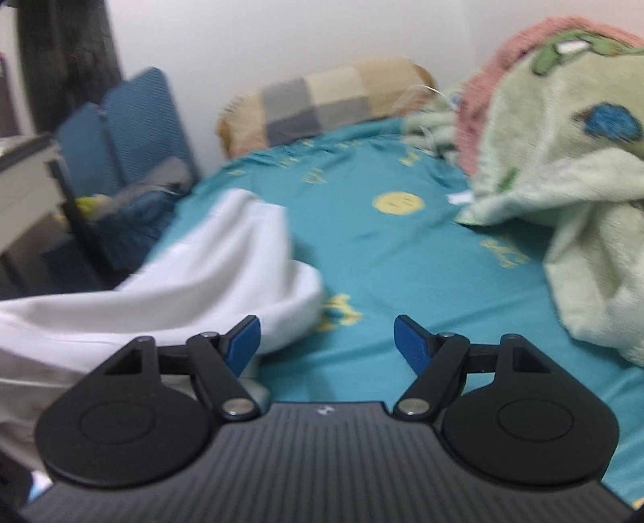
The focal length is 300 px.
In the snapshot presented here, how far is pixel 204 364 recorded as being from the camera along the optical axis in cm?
7.4

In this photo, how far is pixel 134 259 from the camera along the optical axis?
38.64 inches

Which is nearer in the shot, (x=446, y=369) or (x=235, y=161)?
(x=446, y=369)

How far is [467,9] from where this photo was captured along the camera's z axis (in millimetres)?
851

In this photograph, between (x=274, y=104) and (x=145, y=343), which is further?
(x=274, y=104)

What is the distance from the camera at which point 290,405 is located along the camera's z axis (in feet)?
0.19

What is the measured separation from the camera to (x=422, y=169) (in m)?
0.53

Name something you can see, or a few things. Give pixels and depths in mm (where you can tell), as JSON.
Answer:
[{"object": "white garment", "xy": [209, 266]}, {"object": "teal bedsheet", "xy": [382, 250], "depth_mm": 326}]

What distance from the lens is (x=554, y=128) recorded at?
0.663ft

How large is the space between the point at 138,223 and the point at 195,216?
48.6cm

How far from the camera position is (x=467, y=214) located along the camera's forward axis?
0.34 m

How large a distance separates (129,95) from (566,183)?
1517 mm

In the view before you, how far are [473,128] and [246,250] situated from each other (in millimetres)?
428

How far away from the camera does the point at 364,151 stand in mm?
666

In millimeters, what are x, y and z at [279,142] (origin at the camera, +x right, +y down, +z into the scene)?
(-144, -320, 854)

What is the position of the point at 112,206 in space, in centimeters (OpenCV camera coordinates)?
(-79.8, -15.8, 90.0)

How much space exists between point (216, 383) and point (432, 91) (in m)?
1.15
